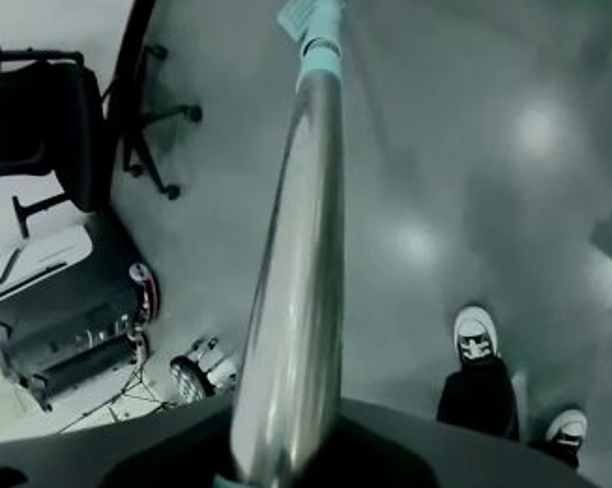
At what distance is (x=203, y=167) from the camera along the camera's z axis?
1053 millimetres

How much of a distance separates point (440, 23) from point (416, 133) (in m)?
0.26

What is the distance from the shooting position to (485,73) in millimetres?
502

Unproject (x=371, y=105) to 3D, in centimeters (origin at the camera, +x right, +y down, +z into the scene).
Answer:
(16.5, -34.1, 65.6)

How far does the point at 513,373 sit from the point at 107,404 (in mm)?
2844

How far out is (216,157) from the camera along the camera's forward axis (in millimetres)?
996

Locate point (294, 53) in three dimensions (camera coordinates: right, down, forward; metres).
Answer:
(-0.024, -0.540, 0.714)

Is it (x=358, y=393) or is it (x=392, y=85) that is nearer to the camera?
(x=392, y=85)

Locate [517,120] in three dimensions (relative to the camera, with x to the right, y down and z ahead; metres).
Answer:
(0.444, -0.256, 0.498)

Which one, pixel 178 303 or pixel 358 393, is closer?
pixel 358 393

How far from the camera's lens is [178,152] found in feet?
3.63

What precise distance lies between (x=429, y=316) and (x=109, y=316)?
1651 mm

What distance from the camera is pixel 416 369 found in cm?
77.9

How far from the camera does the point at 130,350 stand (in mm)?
2062

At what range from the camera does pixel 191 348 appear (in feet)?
5.06

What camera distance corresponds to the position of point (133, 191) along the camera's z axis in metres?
1.43

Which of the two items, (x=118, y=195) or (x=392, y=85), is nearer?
(x=392, y=85)

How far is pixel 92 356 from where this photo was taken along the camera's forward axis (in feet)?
5.95

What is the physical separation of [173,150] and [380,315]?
106.1cm

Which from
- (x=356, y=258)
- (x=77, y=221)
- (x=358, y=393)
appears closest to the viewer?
(x=356, y=258)

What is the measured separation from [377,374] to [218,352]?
90.5 cm

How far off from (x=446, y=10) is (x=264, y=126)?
0.58 metres

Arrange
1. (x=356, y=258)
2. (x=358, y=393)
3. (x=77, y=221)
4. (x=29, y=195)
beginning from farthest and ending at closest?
(x=77, y=221) > (x=29, y=195) > (x=358, y=393) > (x=356, y=258)
